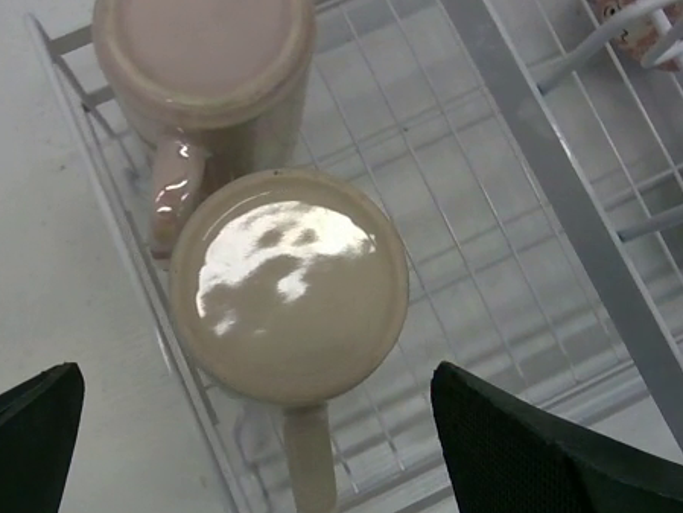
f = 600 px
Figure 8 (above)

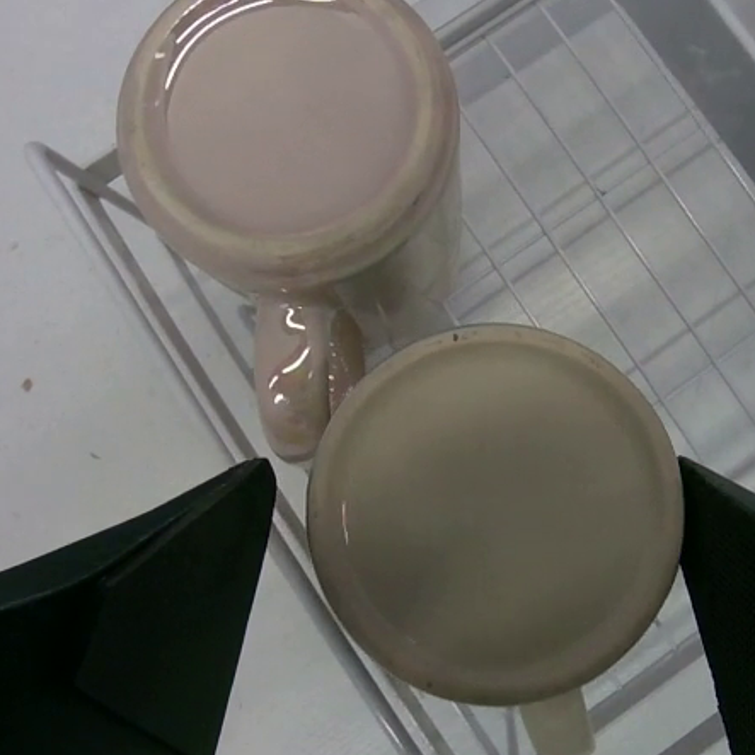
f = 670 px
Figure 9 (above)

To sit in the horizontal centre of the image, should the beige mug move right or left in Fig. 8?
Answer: right
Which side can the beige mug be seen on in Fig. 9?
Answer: right
